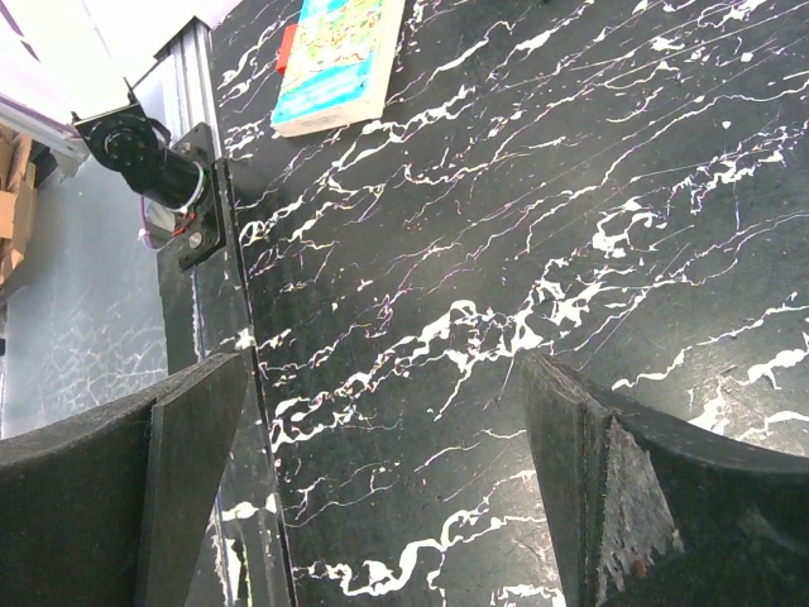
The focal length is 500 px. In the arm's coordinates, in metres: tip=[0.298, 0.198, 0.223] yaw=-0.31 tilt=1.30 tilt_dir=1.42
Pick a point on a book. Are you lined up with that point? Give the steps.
Book: pixel (344, 44)
Spot straight below the gripper: (549, 436)
Error right in the picture: about -0.147 m
Error up in the picture: about 0.384 m
Picture right, in the arm's axes = (cos(yaw), sin(yaw)) = (cos(-0.31), sin(-0.31)) = (0.952, -0.305)
Picture up, in the arm's axes = (-sin(yaw), cos(yaw)) = (0.305, 0.952)
Move = error right * picture right + error up * picture up = -0.147 * (0.952, -0.305) + 0.384 * (0.305, 0.952) = (-0.023, 0.410) m
Goal = tip + move = (0.298, 0.198) + (-0.023, 0.410) = (0.275, 0.608) m
Distance to move = sqrt((-0.023)^2 + 0.410^2) = 0.411 m
Lined up (within 0.02 m)? 0.411 >= 0.02, so no
